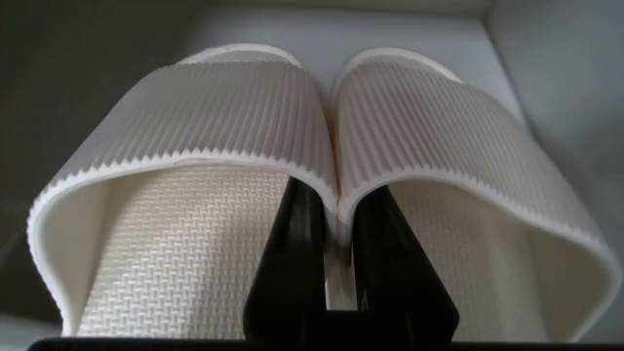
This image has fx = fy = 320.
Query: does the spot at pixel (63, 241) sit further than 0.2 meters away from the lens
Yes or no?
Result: No
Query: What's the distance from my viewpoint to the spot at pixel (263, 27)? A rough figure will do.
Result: 27 centimeters
